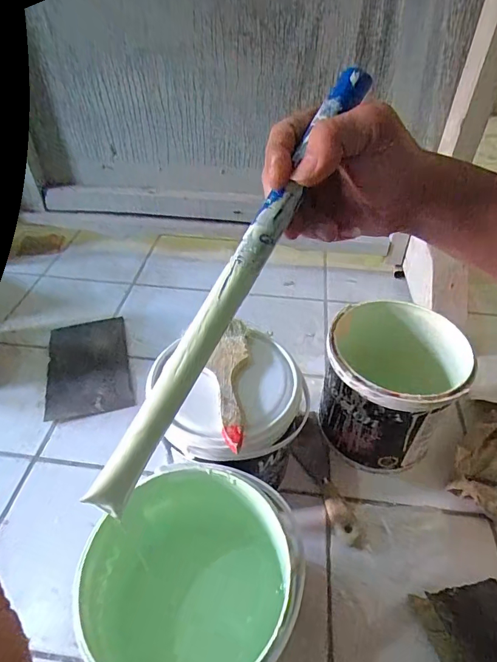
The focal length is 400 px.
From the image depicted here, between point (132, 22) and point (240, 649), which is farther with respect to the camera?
point (132, 22)

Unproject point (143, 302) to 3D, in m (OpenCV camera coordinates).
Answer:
(-0.225, -0.061, 0.867)

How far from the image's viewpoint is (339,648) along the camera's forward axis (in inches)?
17.61

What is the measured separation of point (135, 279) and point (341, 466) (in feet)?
1.95

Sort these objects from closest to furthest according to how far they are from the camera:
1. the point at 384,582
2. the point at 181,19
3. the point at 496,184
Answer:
the point at 496,184 < the point at 384,582 < the point at 181,19

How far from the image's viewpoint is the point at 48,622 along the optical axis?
0.45m

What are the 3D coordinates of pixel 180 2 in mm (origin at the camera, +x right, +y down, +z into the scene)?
(-110, -529, 648)

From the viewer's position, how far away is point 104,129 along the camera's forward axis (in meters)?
0.83

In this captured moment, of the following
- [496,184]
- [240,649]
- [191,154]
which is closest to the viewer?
[496,184]

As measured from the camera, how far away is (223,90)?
74.2 centimetres

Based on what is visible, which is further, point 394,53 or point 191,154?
point 191,154

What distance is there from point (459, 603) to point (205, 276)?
28.64 inches

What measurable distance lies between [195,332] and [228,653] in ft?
1.25

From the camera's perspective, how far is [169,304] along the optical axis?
868 millimetres

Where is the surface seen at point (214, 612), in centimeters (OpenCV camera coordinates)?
(-3.6, 30.5, 43.6)

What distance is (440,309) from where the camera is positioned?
0.85 meters

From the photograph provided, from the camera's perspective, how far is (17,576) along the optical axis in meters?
0.49

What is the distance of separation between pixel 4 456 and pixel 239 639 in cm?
42.1

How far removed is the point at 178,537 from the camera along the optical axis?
44.5 cm

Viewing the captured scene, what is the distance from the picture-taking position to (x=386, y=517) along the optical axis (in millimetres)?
537

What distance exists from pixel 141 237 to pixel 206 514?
2.253ft

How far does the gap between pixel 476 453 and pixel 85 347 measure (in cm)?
68.7

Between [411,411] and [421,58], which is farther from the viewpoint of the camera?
[421,58]
